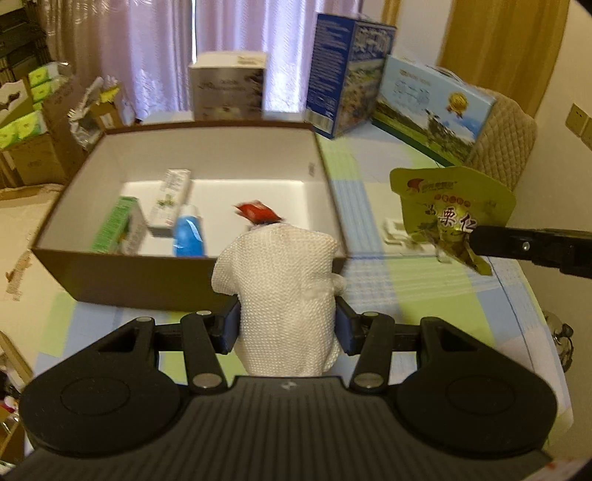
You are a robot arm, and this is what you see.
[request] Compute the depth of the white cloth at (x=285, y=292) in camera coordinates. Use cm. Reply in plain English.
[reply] Measured from the camera, the white cloth at (x=285, y=292) is 12 centimeters away.
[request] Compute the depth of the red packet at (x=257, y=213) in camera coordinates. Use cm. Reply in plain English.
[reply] Measured from the camera, the red packet at (x=257, y=213) is 39 centimeters away.
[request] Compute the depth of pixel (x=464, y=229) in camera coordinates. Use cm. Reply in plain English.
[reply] Measured from the camera, pixel (x=464, y=229) is 15 centimeters away.
